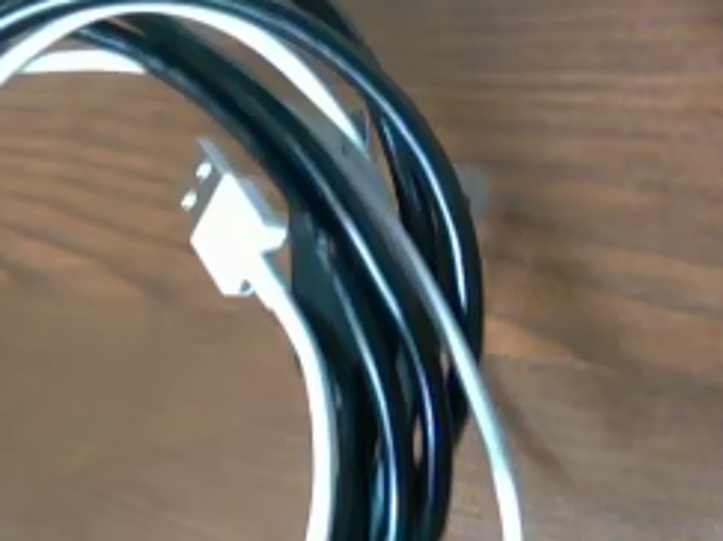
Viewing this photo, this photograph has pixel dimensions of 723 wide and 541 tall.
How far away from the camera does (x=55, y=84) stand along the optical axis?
0.448 meters

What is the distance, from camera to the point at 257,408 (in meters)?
0.339

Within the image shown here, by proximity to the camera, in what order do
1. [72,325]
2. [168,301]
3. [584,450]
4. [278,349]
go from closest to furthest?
[584,450] < [278,349] < [168,301] < [72,325]

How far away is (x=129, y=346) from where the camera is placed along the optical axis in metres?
0.378

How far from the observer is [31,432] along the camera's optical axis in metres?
0.395

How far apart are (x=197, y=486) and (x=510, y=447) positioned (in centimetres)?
11.9

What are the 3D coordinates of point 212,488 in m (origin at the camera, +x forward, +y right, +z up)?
(0.339, -0.054, -0.079)

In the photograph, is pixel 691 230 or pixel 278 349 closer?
pixel 691 230

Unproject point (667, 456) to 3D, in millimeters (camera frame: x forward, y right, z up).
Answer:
(268, 81, -50)

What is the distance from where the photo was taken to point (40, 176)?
436 mm

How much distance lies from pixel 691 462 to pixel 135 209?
9.36 inches

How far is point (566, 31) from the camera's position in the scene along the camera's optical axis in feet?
1.051

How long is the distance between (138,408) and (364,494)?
24.1 cm

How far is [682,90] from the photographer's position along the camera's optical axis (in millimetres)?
296

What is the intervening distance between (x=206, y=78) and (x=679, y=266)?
17.1 centimetres

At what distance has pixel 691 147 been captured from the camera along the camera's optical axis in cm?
29.0

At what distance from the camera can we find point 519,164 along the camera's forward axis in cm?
31.5

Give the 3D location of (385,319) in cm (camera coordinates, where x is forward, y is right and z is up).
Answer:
(15.1, 0.3, -0.8)

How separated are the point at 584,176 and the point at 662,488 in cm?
9.5

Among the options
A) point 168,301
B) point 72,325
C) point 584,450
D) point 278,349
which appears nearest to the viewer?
point 584,450

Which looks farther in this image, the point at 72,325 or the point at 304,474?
the point at 72,325

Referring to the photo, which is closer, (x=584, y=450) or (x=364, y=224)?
(x=364, y=224)

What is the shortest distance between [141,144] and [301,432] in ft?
0.502
